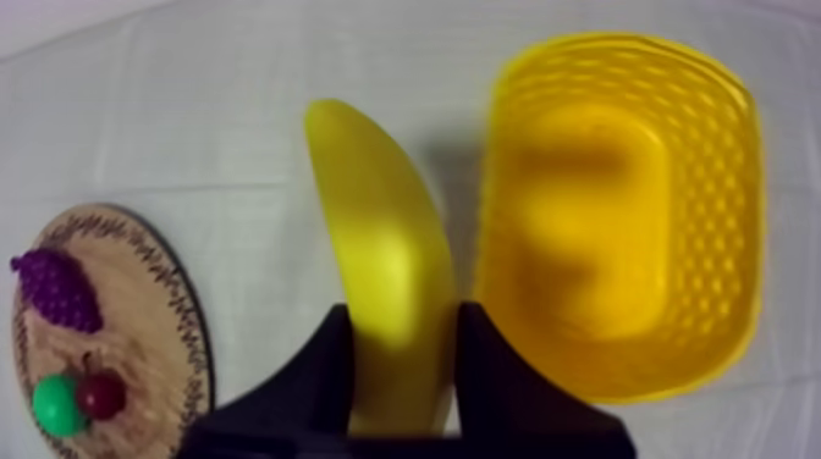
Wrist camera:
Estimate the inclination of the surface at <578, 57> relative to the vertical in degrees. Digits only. 3
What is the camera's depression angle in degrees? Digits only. 81
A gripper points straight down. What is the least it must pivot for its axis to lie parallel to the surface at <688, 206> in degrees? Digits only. 22
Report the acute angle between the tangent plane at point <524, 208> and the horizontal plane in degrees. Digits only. 11
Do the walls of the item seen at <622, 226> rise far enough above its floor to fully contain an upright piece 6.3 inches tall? no
